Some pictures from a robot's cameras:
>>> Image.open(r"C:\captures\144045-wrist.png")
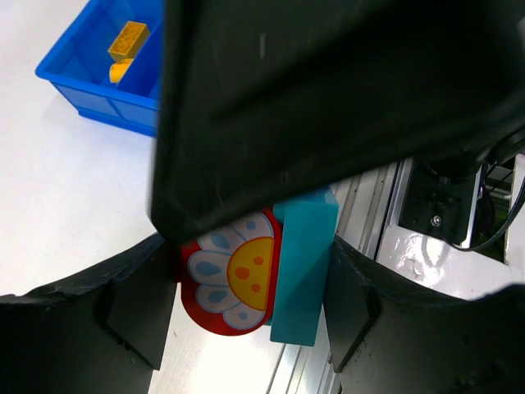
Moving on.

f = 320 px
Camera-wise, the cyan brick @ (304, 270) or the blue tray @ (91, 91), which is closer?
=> Between the cyan brick @ (304, 270) and the blue tray @ (91, 91), the one that comes first in depth is the cyan brick.
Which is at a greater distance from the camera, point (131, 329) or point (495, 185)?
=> Of point (131, 329) and point (495, 185), the more remote from the camera is point (495, 185).
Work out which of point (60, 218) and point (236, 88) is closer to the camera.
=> Comparing how far point (60, 218) and point (236, 88) are from the camera, the nearer is point (236, 88).
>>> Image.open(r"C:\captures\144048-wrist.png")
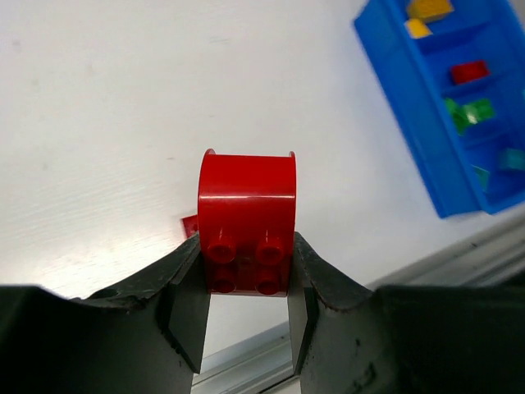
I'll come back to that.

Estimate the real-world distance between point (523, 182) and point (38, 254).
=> The Euclidean distance from point (523, 182) to point (38, 254) measures 67.2 centimetres.
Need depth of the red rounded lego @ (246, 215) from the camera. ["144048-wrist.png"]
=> Looking through the camera, the red rounded lego @ (246, 215) is about 10.6 centimetres away.
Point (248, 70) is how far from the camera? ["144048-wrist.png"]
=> Along the camera's viewing axis, point (248, 70) is 44.9 centimetres out.
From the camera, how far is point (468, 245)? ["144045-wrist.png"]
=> The depth at point (468, 245) is 34.7 centimetres.
